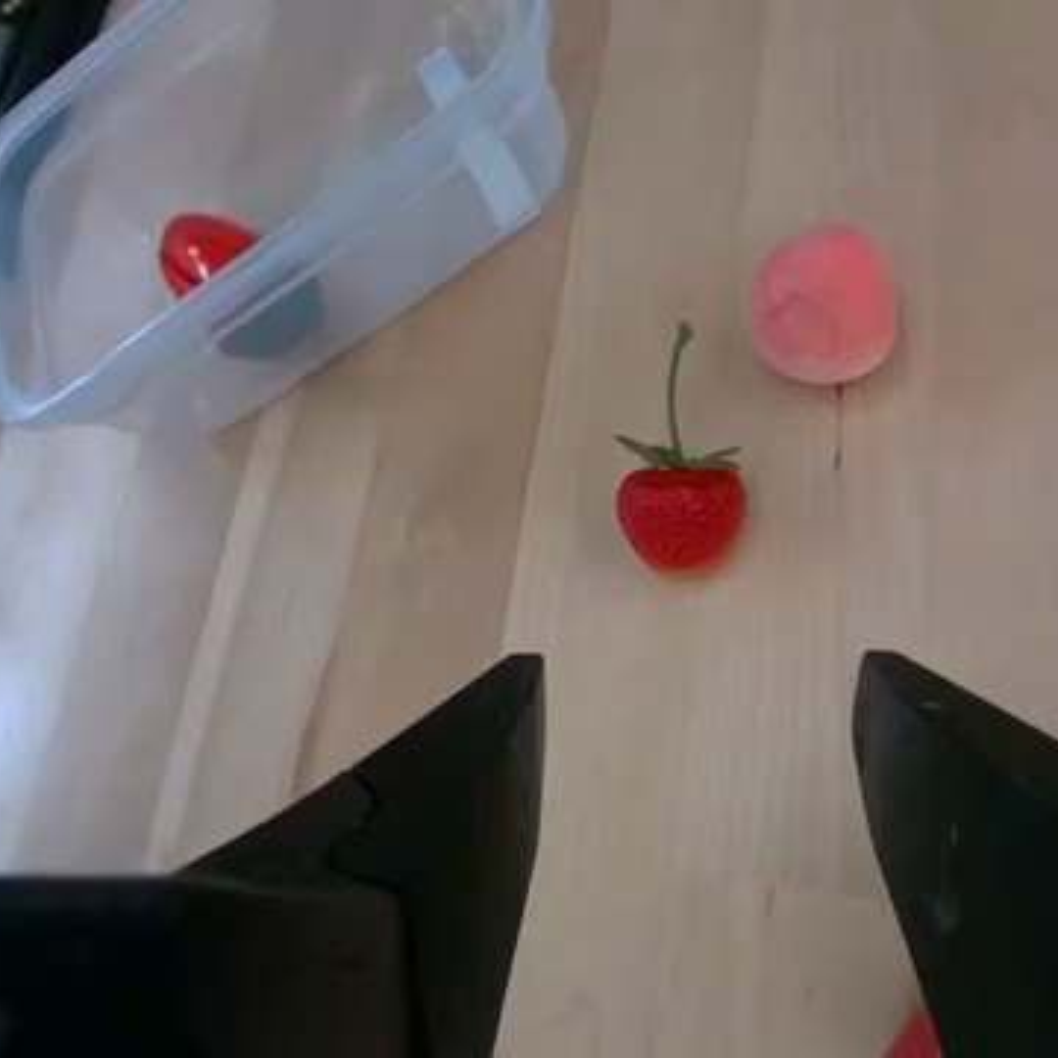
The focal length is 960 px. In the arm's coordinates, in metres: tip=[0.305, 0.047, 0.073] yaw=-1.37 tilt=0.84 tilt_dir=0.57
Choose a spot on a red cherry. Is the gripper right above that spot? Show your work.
Red cherry: at (204, 239)
Spot straight below the gripper: (840, 804)
Offset right in the picture: about -0.157 m
Offset up in the picture: about 0.160 m
Picture right, in the arm's axes = (cos(yaw), sin(yaw)) = (cos(-1.37), sin(-1.37)) = (0.199, -0.980)
Picture up, in the arm's axes = (-sin(yaw), cos(yaw)) = (0.980, 0.199)
Move = offset right * picture right + offset up * picture up = -0.157 * (0.199, -0.980) + 0.160 * (0.980, 0.199) = (0.126, 0.186) m
New position = tip + move = (0.305, 0.047) + (0.126, 0.186) = (0.431, 0.233) m
Length of the move = sqrt(0.126^2 + 0.186^2) = 0.225 m
Lined up (within 0.02 m)? 0.225 >= 0.02, so no
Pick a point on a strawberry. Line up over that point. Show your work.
Strawberry: at (680, 498)
Spot straight below the gripper: (840, 804)
Offset right in the picture: about -0.024 m
Offset up in the picture: about 0.060 m
Picture right, in the arm's axes = (cos(yaw), sin(yaw)) = (cos(-1.37), sin(-1.37)) = (0.199, -0.980)
Picture up, in the arm's axes = (-sin(yaw), cos(yaw)) = (0.980, 0.199)
Move = offset right * picture right + offset up * picture up = -0.024 * (0.199, -0.980) + 0.060 * (0.980, 0.199) = (0.054, 0.035) m
New position = tip + move = (0.305, 0.047) + (0.054, 0.035) = (0.359, 0.082) m
Length of the move = sqrt(0.054^2 + 0.035^2) = 0.064 m
Lined up before moving (within 0.02 m)? 0.064 >= 0.02, so no
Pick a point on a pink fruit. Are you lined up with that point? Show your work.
Pink fruit: at (824, 310)
Spot straight below the gripper: (840, 804)
Offset right in the picture: about 0.010 m
Offset up in the picture: about 0.092 m
Picture right, in the arm's axes = (cos(yaw), sin(yaw)) = (cos(-1.37), sin(-1.37)) = (0.199, -0.980)
Picture up, in the arm's axes = (-sin(yaw), cos(yaw)) = (0.980, 0.199)
Move = offset right * picture right + offset up * picture up = 0.010 * (0.199, -0.980) + 0.092 * (0.980, 0.199) = (0.092, 0.009) m
New position = tip + move = (0.305, 0.047) + (0.092, 0.009) = (0.397, 0.056) m
Length of the move = sqrt(0.092^2 + 0.009^2) = 0.092 m
Lined up (within 0.02 m)? 0.092 >= 0.02, so no
